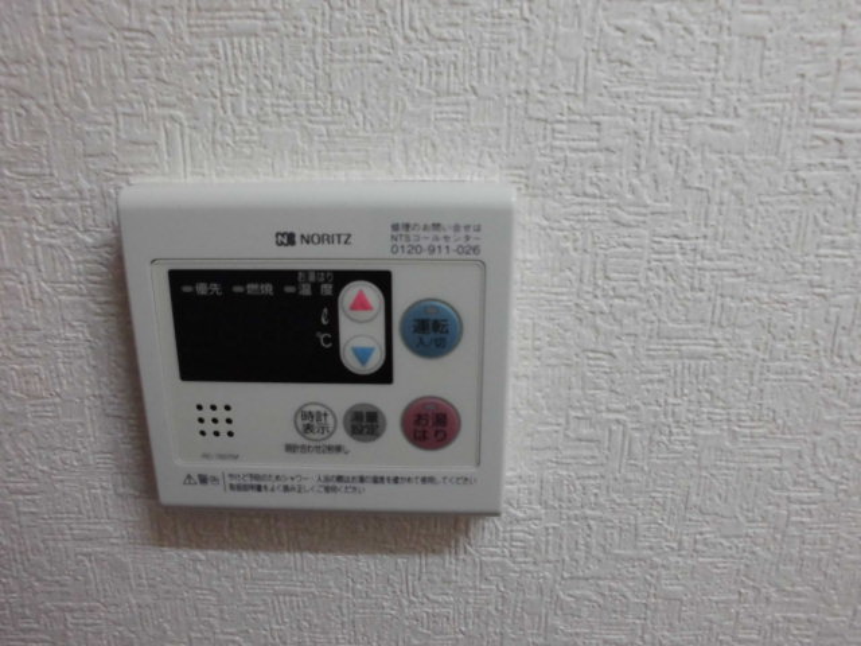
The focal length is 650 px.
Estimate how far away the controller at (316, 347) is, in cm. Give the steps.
Edge pixels: (135, 347), (508, 347)
Actual size ~ 13.5 cm
Size in the image = 508 - 135 = 373 px
Distance from the camera = focal length * actual size / size in the image = 650 * 13.5 / 373 = 23.5 cm
